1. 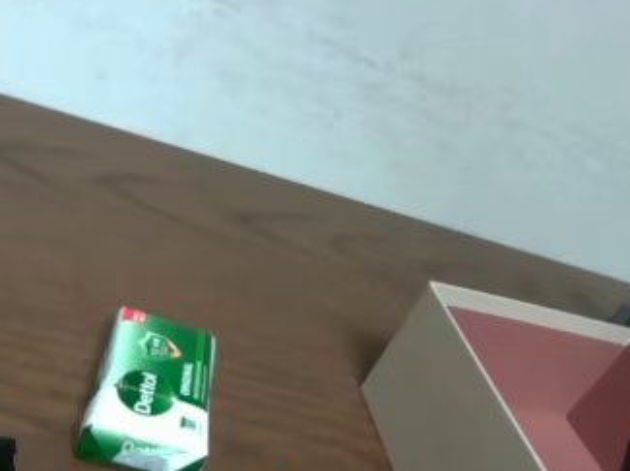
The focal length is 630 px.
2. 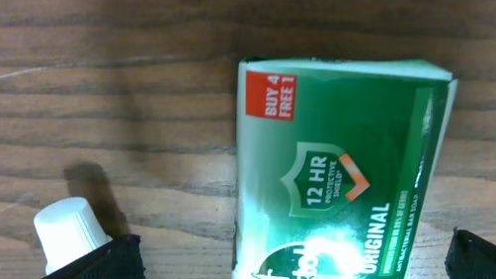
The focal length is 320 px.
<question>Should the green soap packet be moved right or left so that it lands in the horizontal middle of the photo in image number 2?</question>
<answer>Left</answer>
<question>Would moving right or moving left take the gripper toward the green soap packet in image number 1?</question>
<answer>Left</answer>
